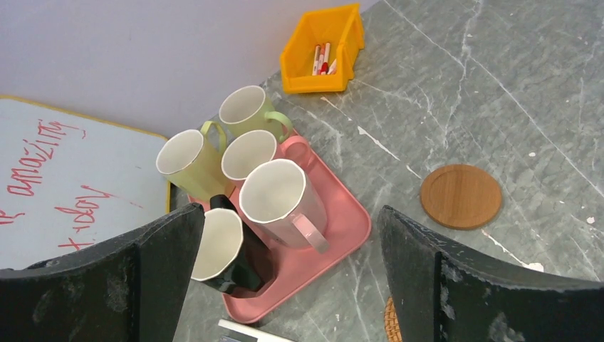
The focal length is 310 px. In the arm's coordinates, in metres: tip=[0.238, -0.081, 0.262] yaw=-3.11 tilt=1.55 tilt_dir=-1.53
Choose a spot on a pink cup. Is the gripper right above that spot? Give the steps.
Pink cup: at (254, 149)
Going straight down, the gripper lands at: (377, 320)
Error right in the picture: about -0.127 m
Error up in the picture: about 0.214 m
Picture right, in the arm's axes = (cos(yaw), sin(yaw)) = (cos(-3.11), sin(-3.11)) = (-1.000, -0.032)
Picture up, in the arm's axes = (-sin(yaw), cos(yaw)) = (0.032, -1.000)
Move = error right * picture right + error up * picture up = -0.127 * (-1.000, -0.032) + 0.214 * (0.032, -1.000) = (0.134, -0.210) m
Target = tip + move = (0.238, -0.081) + (0.134, -0.210) = (0.372, -0.291) m
Length of the move = sqrt(0.134^2 + (-0.210)^2) = 0.249 m
Lined up (within 0.02 m)? 0.249 >= 0.02, so no
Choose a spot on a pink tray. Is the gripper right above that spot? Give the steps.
Pink tray: at (303, 263)
Going straight down, the gripper lands at: (377, 320)
Error right in the picture: about -0.086 m
Error up in the picture: about 0.074 m
Picture right, in the arm's axes = (cos(yaw), sin(yaw)) = (cos(-3.11), sin(-3.11)) = (-1.000, -0.032)
Picture up, in the arm's axes = (-sin(yaw), cos(yaw)) = (0.032, -1.000)
Move = error right * picture right + error up * picture up = -0.086 * (-1.000, -0.032) + 0.074 * (0.032, -1.000) = (0.088, -0.071) m
Target = tip + move = (0.238, -0.081) + (0.088, -0.071) = (0.326, -0.152) m
Length of the move = sqrt(0.088^2 + (-0.071)^2) = 0.113 m
Lined up (within 0.02 m)? 0.113 >= 0.02, so no
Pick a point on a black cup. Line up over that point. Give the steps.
Black cup: at (244, 278)
Going straight down, the gripper lands at: (377, 320)
Error right in the picture: about -0.126 m
Error up in the picture: about 0.036 m
Picture right, in the arm's axes = (cos(yaw), sin(yaw)) = (cos(-3.11), sin(-3.11)) = (-1.000, -0.032)
Picture up, in the arm's axes = (-sin(yaw), cos(yaw)) = (0.032, -1.000)
Move = error right * picture right + error up * picture up = -0.126 * (-1.000, -0.032) + 0.036 * (0.032, -1.000) = (0.127, -0.032) m
Target = tip + move = (0.238, -0.081) + (0.127, -0.032) = (0.365, -0.113) m
Length of the move = sqrt(0.127^2 + (-0.032)^2) = 0.131 m
Lined up to begin with (within 0.02 m)? 0.131 >= 0.02, so no
